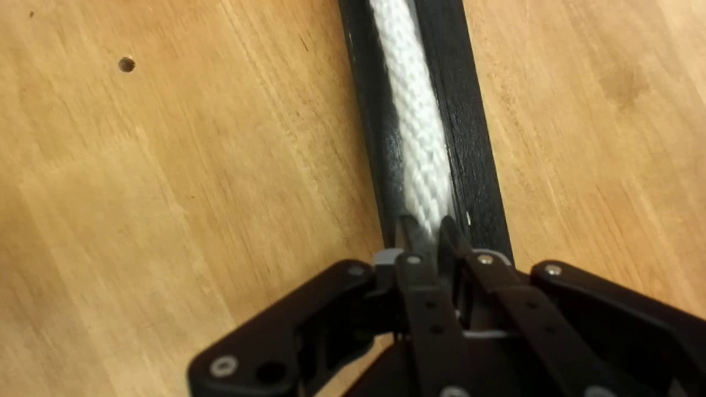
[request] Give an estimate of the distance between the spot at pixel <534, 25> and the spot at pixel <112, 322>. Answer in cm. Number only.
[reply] 34.4
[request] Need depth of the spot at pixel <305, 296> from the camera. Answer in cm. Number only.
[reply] 10.7
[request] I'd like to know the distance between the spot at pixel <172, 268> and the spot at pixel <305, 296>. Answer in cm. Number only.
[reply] 17.3
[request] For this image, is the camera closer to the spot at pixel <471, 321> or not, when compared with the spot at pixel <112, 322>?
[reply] Yes.
